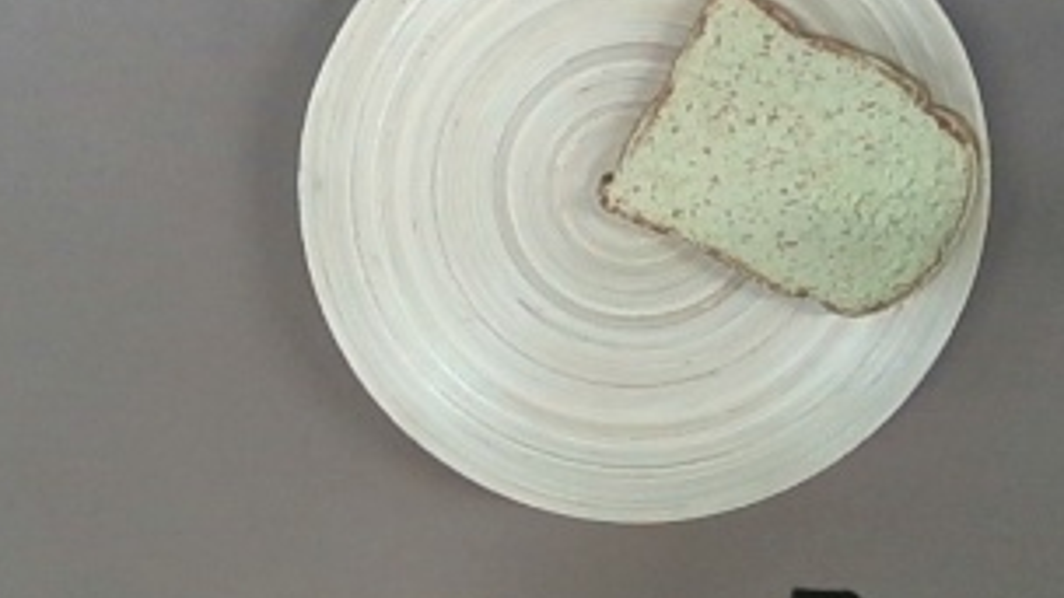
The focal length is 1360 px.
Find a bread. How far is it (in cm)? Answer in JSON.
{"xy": [799, 159], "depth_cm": 59.4}
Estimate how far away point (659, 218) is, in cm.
61.2
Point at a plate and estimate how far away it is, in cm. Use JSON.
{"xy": [582, 361], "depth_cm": 63.9}
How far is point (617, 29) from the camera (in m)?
0.610
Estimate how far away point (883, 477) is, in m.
0.664
